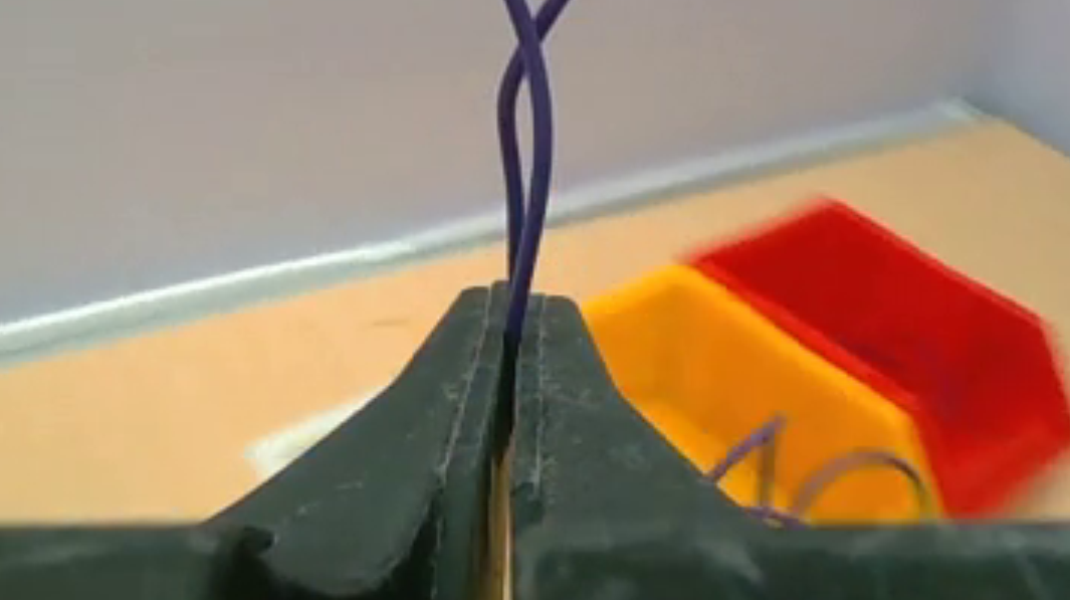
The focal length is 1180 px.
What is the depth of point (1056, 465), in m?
0.566
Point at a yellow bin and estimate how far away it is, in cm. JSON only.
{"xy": [709, 372], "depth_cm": 58.4}
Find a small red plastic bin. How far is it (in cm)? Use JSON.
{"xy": [869, 303], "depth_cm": 64.5}
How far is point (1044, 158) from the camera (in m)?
0.899
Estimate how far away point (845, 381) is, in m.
0.522
